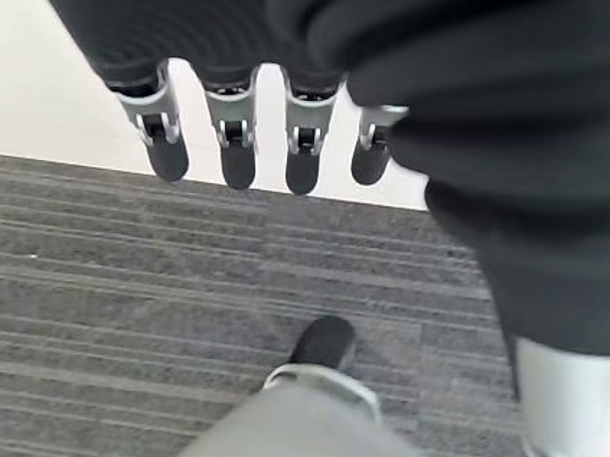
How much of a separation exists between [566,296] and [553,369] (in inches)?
0.72

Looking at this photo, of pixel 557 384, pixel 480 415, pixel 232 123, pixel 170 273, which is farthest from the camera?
pixel 170 273

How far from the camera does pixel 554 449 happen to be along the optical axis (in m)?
0.091

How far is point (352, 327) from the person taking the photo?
0.529m

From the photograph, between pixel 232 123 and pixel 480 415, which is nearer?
pixel 232 123

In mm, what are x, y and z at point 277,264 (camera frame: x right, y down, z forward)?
(-34, 46, 559)

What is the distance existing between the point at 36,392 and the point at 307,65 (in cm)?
58.1

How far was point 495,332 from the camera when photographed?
52.3 centimetres

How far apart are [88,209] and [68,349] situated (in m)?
0.177

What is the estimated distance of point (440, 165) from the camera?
69 mm

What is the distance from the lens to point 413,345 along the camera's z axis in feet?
1.713

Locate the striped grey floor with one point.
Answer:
(61, 300)

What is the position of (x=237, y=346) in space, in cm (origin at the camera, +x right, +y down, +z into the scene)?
(-8.1, 14.2, 53.1)

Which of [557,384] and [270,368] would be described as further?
[270,368]

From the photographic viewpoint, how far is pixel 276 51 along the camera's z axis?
0.283ft

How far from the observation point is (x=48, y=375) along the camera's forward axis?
0.530 metres

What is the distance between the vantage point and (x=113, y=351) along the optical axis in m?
0.536

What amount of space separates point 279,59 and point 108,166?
575 millimetres
